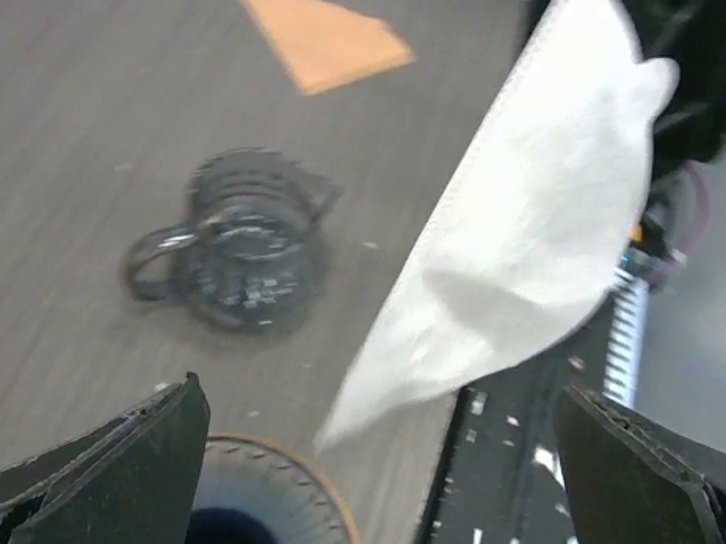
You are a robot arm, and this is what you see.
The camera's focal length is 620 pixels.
Query: left or right of the jaws: the mug at x=259, y=268
A) right
B) left
Result: B)
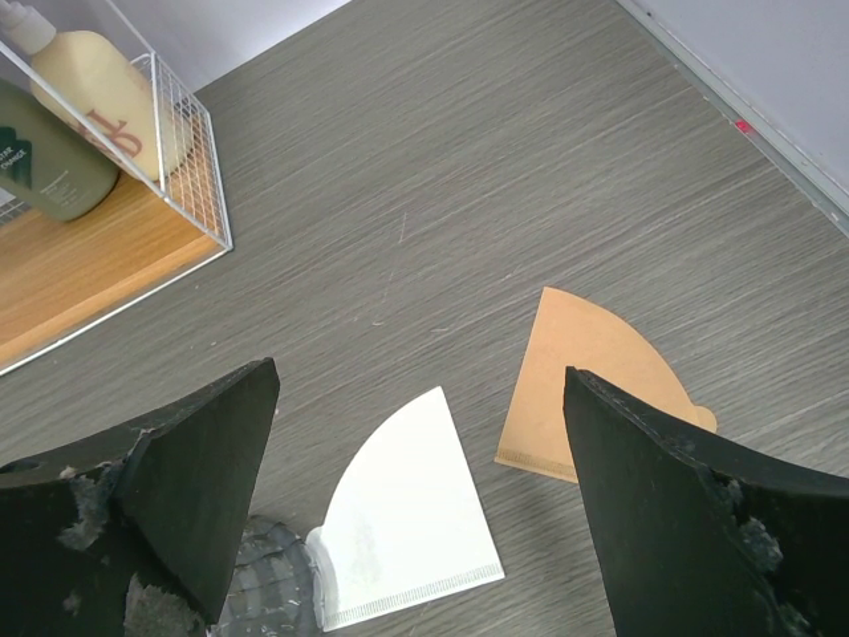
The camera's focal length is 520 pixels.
Query: left or right of the jaws: the white paper filter at x=402, y=540
A) right
B) left
Result: B)
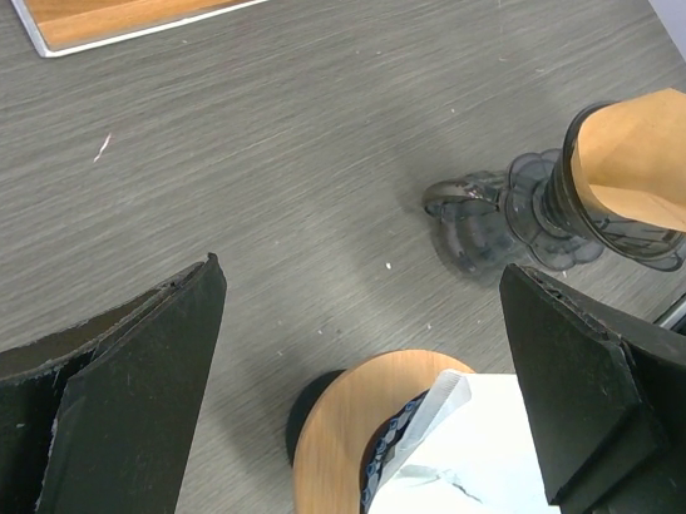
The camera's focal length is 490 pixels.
Query: left or right of the jaws: the brown filter at x=660, y=162
A) left
B) right
Result: B)
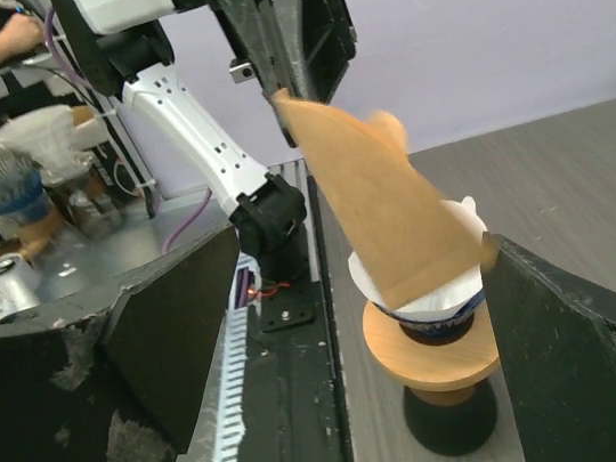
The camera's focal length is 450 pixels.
Query: left or right of the jaws: the brown paper coffee filter at x=412, y=245
A) left
B) right
Result: B)
